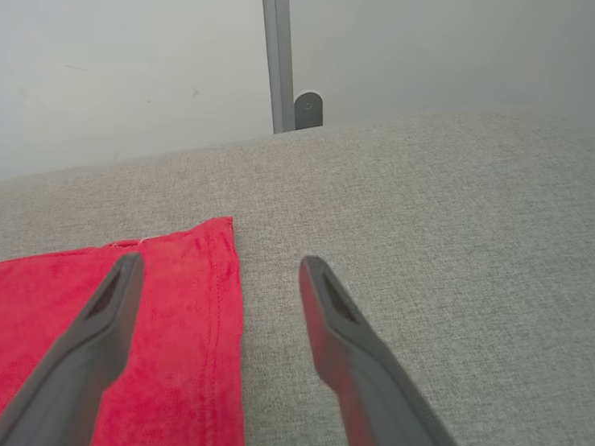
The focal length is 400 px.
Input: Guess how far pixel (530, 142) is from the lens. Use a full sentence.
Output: The estimated depth of pixel (530, 142) from the camera is 33.0 cm.
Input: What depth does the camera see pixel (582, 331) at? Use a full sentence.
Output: From the lens, pixel (582, 331) is about 21.1 cm away.
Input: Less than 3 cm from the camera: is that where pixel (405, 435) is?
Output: no
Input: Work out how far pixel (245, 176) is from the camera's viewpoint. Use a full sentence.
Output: In camera coordinates, pixel (245, 176) has a depth of 29.7 cm.
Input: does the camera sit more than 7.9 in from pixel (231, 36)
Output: yes
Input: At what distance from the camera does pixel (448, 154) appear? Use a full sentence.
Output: The depth of pixel (448, 154) is 31.6 cm.
